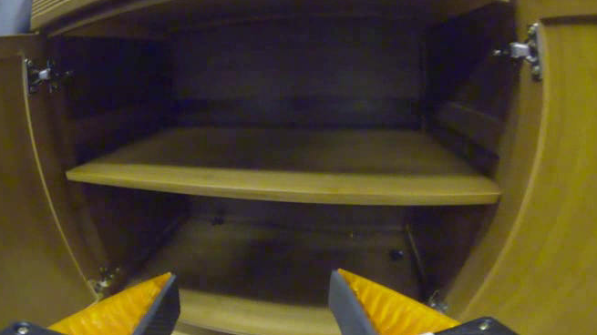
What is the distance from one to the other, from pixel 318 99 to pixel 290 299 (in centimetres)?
42.8

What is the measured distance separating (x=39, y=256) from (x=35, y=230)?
42 mm

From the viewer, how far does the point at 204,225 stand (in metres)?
0.698

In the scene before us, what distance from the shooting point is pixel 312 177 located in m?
0.306

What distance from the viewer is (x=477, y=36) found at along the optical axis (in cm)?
27.2

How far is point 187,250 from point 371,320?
574 mm

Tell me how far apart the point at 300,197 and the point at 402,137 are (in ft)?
0.906

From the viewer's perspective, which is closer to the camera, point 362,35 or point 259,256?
point 362,35

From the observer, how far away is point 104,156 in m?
0.385

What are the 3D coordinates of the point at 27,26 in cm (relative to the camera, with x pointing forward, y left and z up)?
(20.8, 34.0, 21.0)

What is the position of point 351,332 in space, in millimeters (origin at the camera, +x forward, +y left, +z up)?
(112, -27, -85)

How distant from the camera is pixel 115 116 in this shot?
1.368 ft

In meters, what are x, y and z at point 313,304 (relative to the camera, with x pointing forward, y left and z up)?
(0.456, -0.035, -0.269)

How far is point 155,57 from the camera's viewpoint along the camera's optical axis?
51.7cm

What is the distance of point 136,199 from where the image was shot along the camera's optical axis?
0.493 metres

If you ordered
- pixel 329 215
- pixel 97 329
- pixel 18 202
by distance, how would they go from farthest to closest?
pixel 329 215
pixel 18 202
pixel 97 329

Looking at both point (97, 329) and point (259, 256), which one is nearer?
point (97, 329)

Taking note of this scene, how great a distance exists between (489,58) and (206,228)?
69.0 centimetres

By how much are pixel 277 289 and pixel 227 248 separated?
0.177 meters

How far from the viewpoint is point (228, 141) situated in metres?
0.454

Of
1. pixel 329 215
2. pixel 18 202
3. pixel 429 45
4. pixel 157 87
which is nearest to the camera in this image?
pixel 18 202

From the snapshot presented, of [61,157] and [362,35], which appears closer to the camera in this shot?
[61,157]

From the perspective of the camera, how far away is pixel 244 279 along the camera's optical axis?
51.6 centimetres
